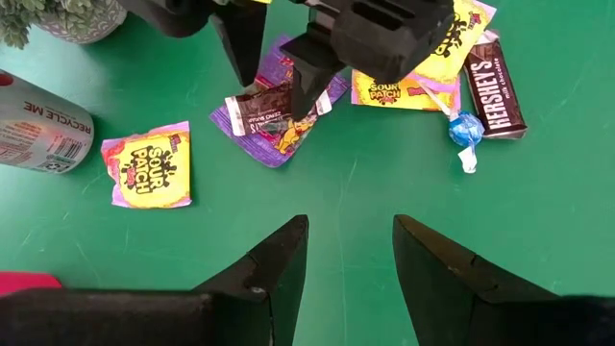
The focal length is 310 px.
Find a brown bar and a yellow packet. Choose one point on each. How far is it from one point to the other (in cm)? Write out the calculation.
Brown bar: pixel (494, 96), depth ~ 21.5 cm
Yellow packet: pixel (146, 159), depth ~ 25.0 cm
Gap in the image plane ~ 26.4 cm
Depth gap = 25.0 - 21.5 = 3.5 cm
Distance = sqrt(gap in the image plane**2 + depth gap**2) = sqrt(26.4**2 + 3.5**2) = 26.6 cm
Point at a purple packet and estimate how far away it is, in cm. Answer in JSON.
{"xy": [272, 144], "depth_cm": 24.1}
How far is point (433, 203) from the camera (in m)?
0.217
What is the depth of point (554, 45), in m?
0.224
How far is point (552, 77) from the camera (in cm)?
21.9
